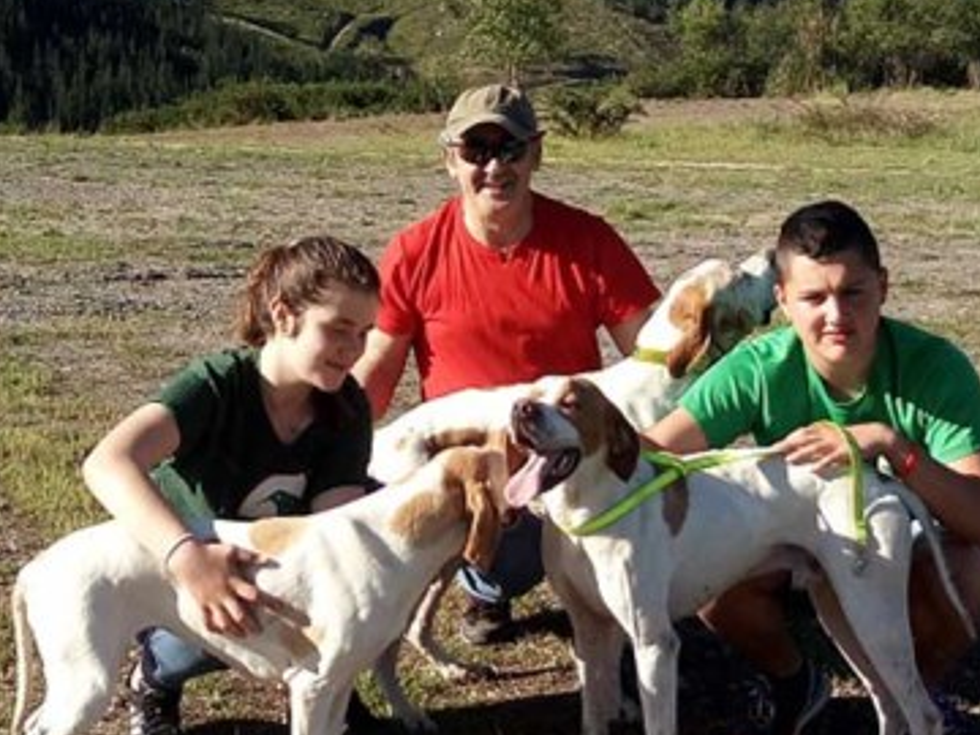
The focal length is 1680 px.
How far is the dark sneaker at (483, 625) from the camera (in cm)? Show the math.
Edge pixels: (460, 622), (513, 622)
Physical size across the line of sight ≈ 19.5 cm
Size in pixels = 513 − 460 = 53 px
Depth = focal length × physical size / size in pixels = 1680 × 19.5 / 53 = 618.1 cm
